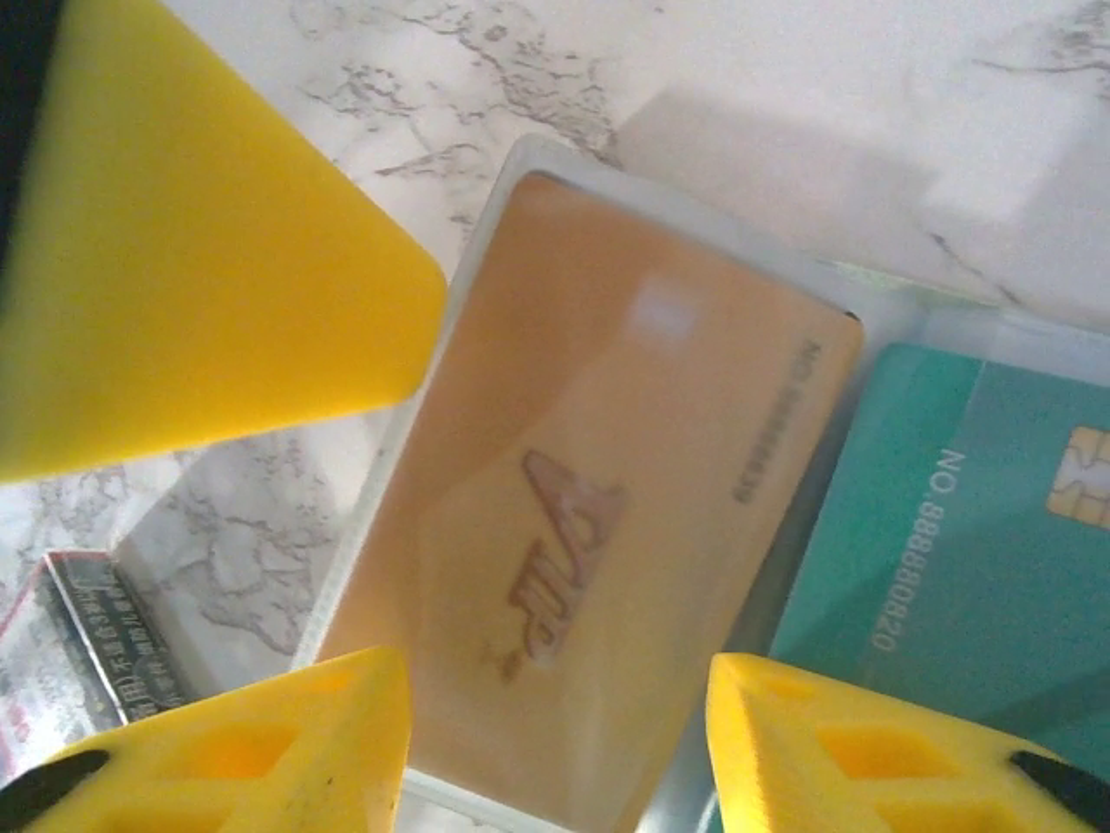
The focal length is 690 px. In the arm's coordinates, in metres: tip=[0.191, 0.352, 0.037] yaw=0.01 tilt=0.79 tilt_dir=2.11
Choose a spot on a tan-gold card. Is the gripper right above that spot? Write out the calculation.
Tan-gold card: pixel (590, 573)
Going straight down, the gripper lands at: (559, 685)
Error right in the image ~ 0.008 m
Error up in the image ~ 0.015 m
Image right, in the arm's axes = (cos(yaw), sin(yaw)) = (cos(0.01), sin(0.01)) = (1.000, 0.010)
Image up, in the arm's axes = (-sin(yaw), cos(yaw)) = (-0.010, 1.000)
Move = error right * image right + error up * image up = 0.008 * (1.000, 0.010) + 0.015 * (-0.010, 1.000) = (0.008, 0.015) m
Target = tip + move = (0.191, 0.352) + (0.008, 0.015) = (0.199, 0.367) m
Distance to move = sqrt(0.008**2 + 0.015**2) = 0.017 m
Lined up (within 0.02 m)? 0.017 < 0.02, so yes
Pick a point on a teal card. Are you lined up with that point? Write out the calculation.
Teal card: pixel (972, 556)
Going straight down, the gripper lands at: (559, 685)
Error right in the image ~ 0.052 m
Error up in the image ~ 0.016 m
Image right, in the arm's axes = (cos(yaw), sin(yaw)) = (cos(0.01), sin(0.01)) = (1.000, 0.010)
Image up, in the arm's axes = (-sin(yaw), cos(yaw)) = (-0.010, 1.000)
Move = error right * image right + error up * image up = 0.052 * (1.000, 0.010) + 0.016 * (-0.010, 1.000) = (0.052, 0.017) m
Target = tip + move = (0.191, 0.352) + (0.052, 0.017) = (0.243, 0.369) m
Distance to move = sqrt(0.052**2 + 0.017**2) = 0.055 m
Lined up (within 0.02 m)? 0.055 >= 0.02, so no
